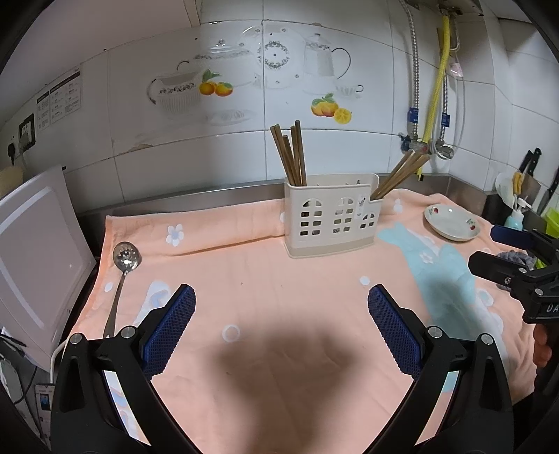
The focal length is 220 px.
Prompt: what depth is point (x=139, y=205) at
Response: 0.375 m

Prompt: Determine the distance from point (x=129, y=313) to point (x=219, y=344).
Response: 0.172 m

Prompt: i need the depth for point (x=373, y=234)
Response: 0.426 m

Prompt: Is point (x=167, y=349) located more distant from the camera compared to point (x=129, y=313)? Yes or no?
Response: no

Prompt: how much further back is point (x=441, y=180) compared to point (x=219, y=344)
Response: 0.314 m

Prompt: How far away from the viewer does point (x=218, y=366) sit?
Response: 0.214 m

